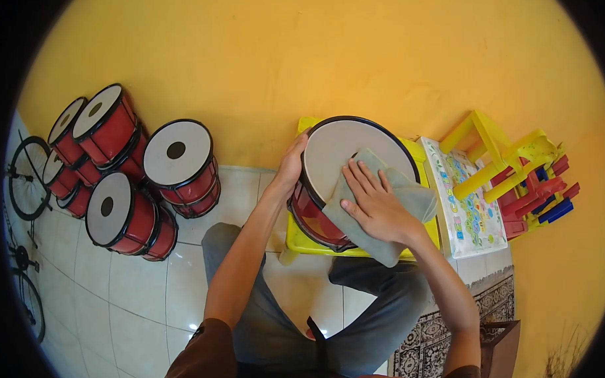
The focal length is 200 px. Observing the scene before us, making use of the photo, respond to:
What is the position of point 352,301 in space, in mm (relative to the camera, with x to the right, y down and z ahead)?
(213, 494, 775)

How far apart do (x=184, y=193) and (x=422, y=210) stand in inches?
29.69

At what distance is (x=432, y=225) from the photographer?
572mm

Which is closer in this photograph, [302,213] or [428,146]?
[302,213]

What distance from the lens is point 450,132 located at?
2.224 feet

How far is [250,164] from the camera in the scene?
3.139 ft

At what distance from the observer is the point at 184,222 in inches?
31.83

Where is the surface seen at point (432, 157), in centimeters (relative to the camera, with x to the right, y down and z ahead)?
(50.6, -12.8, 66.9)

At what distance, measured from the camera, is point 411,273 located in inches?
16.50

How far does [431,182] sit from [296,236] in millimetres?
533

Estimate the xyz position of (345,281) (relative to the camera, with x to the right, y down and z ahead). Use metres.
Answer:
(0.157, 0.341, 0.683)

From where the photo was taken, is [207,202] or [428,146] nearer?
[428,146]

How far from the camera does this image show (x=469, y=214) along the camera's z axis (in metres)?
0.576

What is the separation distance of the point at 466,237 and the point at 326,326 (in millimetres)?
670

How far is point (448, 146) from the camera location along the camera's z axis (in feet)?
2.283

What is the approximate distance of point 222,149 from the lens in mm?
869

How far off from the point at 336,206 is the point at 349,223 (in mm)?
36

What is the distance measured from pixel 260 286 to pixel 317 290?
50.9 cm

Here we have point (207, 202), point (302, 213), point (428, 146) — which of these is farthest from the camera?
point (207, 202)

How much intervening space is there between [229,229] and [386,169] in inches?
13.11

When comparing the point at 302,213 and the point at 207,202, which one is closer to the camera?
the point at 302,213

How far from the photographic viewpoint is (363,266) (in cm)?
58.7

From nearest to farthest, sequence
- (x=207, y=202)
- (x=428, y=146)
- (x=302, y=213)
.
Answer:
(x=302, y=213) → (x=428, y=146) → (x=207, y=202)
